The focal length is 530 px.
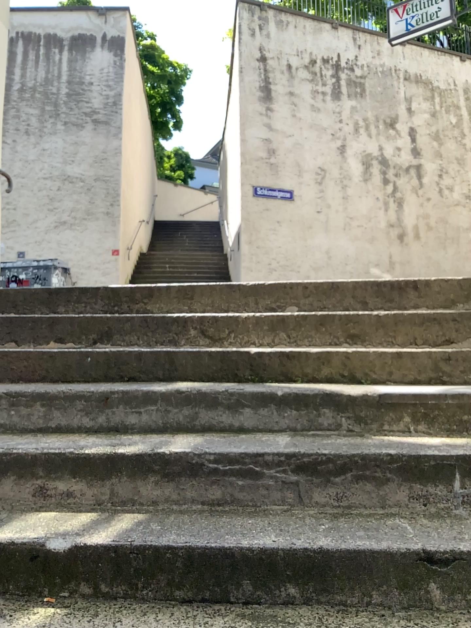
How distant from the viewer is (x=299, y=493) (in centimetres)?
160

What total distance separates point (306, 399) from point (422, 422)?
411mm

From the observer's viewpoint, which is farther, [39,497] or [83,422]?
[83,422]

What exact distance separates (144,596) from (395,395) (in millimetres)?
1076

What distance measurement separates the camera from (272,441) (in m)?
1.75

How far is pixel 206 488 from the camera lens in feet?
5.34

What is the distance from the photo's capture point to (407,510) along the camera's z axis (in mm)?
1531

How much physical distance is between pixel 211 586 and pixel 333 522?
376 mm

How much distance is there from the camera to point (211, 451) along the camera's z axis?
5.42 ft

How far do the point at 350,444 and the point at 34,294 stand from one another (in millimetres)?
1961

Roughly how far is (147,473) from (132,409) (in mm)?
361

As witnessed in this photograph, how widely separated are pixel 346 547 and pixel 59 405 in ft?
3.92

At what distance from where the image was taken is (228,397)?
197 cm

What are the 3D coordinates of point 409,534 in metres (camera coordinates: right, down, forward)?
(0.45, 0.58, 1.38)

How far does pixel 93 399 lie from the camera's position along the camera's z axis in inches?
78.7

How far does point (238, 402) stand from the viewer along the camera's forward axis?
196 cm

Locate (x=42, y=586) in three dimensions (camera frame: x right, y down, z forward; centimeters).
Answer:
(-50, 70, 135)

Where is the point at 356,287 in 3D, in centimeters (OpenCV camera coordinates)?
(61, -13, 271)

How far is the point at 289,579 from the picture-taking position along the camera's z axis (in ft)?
4.31
